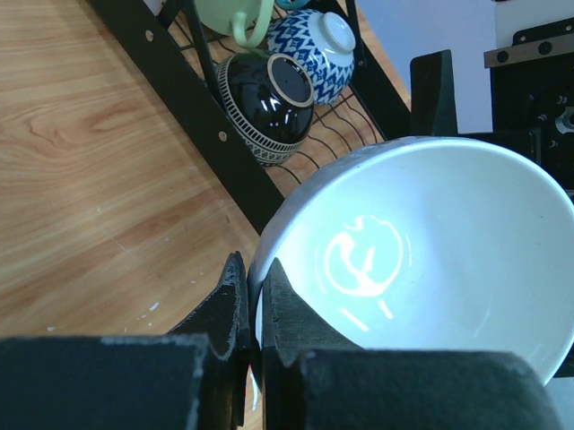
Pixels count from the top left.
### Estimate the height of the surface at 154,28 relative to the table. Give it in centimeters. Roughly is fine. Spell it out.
Six centimetres.

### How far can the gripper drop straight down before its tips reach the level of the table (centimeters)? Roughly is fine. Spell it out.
Seventeen centimetres.

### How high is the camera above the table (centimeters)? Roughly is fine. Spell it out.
Twenty-eight centimetres.

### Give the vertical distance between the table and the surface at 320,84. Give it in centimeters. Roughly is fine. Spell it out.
Five centimetres.

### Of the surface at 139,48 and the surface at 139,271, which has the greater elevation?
The surface at 139,48.

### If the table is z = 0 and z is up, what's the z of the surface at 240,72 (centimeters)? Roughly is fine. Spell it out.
Seven centimetres.

